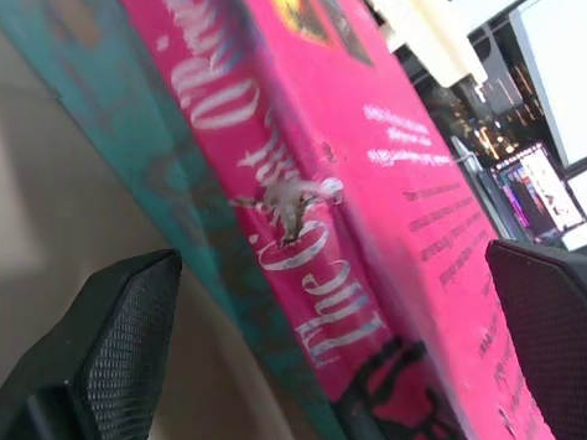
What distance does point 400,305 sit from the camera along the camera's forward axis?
0.290 ft

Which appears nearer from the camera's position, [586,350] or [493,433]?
[586,350]

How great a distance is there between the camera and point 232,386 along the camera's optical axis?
135mm

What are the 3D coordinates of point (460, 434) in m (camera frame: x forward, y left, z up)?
(0.086, -0.030, -0.038)

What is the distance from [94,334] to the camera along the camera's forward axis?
0.068 metres

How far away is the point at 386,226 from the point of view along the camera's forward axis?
100mm

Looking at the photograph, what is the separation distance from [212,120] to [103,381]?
0.052 metres

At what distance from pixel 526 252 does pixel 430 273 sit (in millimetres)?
25

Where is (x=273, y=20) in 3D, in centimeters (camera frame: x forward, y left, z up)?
(10.2, 0.4, 4.1)

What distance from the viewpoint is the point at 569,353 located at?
0.253 ft

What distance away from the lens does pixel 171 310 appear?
0.319 feet

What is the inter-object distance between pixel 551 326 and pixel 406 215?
0.148 ft

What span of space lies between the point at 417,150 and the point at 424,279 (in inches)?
3.02

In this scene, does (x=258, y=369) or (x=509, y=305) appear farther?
(x=258, y=369)

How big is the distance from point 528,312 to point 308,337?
41 millimetres

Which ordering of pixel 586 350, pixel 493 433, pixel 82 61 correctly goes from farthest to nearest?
1. pixel 82 61
2. pixel 493 433
3. pixel 586 350

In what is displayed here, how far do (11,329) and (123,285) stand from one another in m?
0.034

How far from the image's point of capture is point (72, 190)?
126 millimetres

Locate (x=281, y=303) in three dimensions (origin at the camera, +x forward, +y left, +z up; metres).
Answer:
(0.094, 0.002, -0.016)

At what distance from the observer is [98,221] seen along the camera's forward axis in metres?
0.127

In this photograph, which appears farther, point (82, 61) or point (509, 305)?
point (82, 61)

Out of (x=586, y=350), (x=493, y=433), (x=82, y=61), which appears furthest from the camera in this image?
(x=82, y=61)

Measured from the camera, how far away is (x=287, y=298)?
92mm
